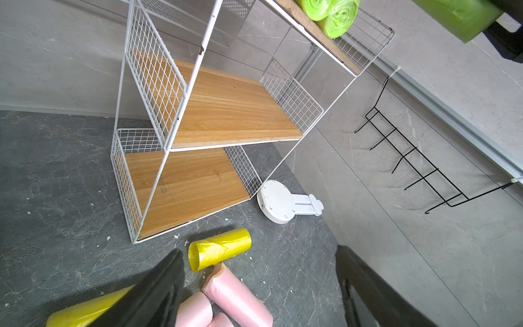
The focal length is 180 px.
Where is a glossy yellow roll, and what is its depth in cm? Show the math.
Location: (218, 248)
Opposite edges: (189, 259), (249, 235)
Size in the image = sqrt((249 - 189)^2 + (259 - 235)^2) = 65 px
Physical size ≈ 13.2 cm
Depth = focal length * physical size / size in the image = 180 * 13.2 / 65 = 36.6 cm
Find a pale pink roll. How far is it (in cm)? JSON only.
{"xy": [224, 288], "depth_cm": 33.3}
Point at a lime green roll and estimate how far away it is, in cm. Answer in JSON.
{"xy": [338, 21], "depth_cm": 22.0}
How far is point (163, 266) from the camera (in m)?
0.08
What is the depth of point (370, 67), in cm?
61.5
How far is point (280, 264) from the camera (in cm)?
47.5
